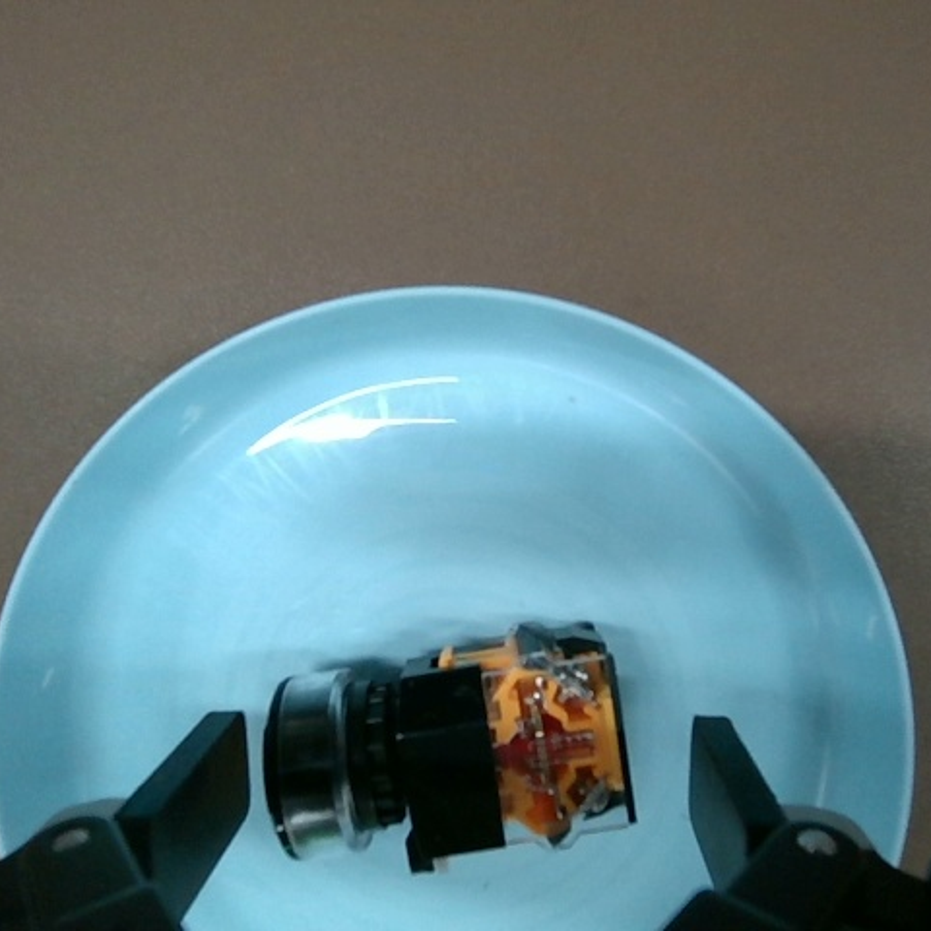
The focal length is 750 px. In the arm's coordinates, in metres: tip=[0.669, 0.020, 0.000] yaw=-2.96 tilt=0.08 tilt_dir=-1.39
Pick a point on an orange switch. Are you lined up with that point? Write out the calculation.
Orange switch: pixel (454, 763)
Where the gripper would land: (469, 758)
Error right in the picture ≈ -0.001 m
Error up in the picture ≈ 0.008 m
Picture right, in the arm's axes = (cos(yaw), sin(yaw)) = (cos(-2.96), sin(-2.96)) = (-0.984, -0.181)
Picture up, in the arm's axes = (-sin(yaw), cos(yaw)) = (0.181, -0.984)
Move = error right × picture right + error up × picture up = -0.001 × (-0.984, -0.181) + 0.008 × (0.181, -0.984) = (0.002, -0.008) m
Goal = tip + move = (0.669, 0.020) + (0.002, -0.008) = (0.671, 0.012) m
Length of the move = √(0.002² + (-0.008)²) = 0.008 m
Lined up (within 0.02 m)? 0.008 < 0.02, so yes
